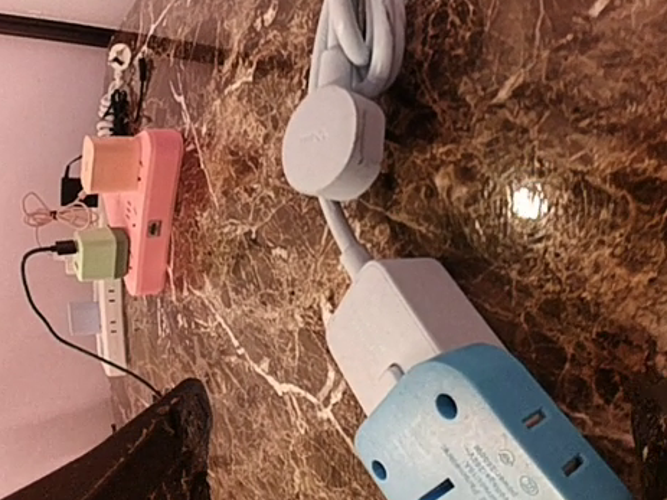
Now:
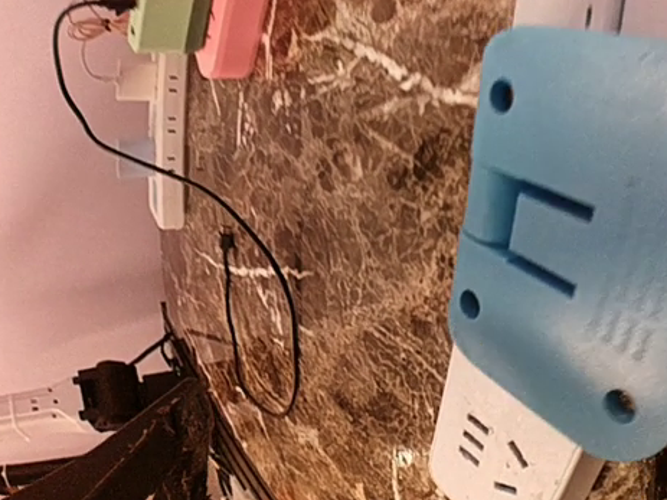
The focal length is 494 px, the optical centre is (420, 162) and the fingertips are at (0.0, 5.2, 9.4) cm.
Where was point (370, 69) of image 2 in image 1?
[223, 332]
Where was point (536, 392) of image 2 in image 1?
out of view
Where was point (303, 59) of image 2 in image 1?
[191, 302]
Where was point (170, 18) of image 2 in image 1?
[102, 258]
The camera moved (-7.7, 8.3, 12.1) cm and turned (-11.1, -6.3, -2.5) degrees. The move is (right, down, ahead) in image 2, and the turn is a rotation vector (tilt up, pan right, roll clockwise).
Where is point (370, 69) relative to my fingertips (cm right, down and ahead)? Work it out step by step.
In image 1: (223, 332)
Lens distortion: too large to triangulate
Depth ≈ 19.5 cm
Right of the camera = (x - centre x) × depth / focal length = (370 - 420) × 19.5 / 494 = -2.0 cm
Down from the camera = (y - centre y) × depth / focal length = (69 - 162) × 19.5 / 494 = -3.7 cm
Offset = (right, down, depth) - fingertips = (-2.0, -3.7, 19.5) - (0.0, 5.2, 9.4) = (-2.0, -8.9, 10.1) cm
Would the fingertips close on that exact spot? no
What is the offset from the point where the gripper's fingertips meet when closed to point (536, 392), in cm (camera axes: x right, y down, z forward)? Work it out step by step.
In image 1: out of view, so can't triangulate
Depth ≈ 7.6 cm
Right of the camera ≈ 2.0 cm
Down from the camera ≈ 3.9 cm
Offset = (right, down, depth) - fingertips = (2.0, 3.9, 7.6) - (0.0, 5.2, 9.4) = (2.0, -1.3, -1.8) cm
Would the fingertips close on that exact spot? no
